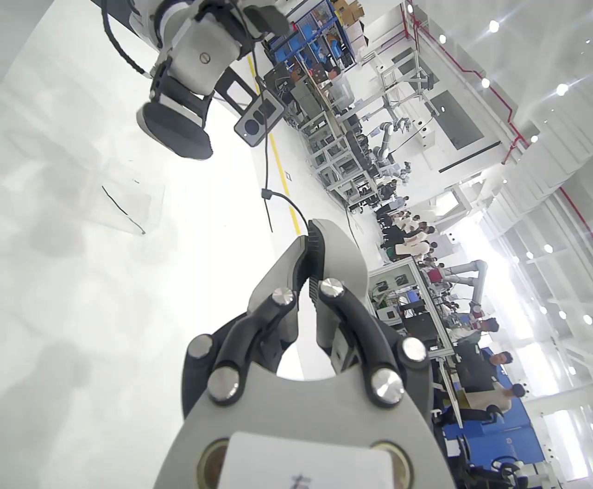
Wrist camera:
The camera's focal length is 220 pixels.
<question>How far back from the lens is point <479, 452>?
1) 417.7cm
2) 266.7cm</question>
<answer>2</answer>
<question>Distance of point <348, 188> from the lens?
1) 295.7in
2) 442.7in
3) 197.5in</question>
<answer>3</answer>
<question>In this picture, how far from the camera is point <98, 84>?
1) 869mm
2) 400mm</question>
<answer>2</answer>
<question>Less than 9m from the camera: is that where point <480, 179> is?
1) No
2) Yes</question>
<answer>2</answer>
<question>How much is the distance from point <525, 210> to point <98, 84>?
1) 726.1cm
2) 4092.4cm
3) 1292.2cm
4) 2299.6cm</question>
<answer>1</answer>
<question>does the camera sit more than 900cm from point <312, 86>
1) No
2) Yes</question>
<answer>1</answer>
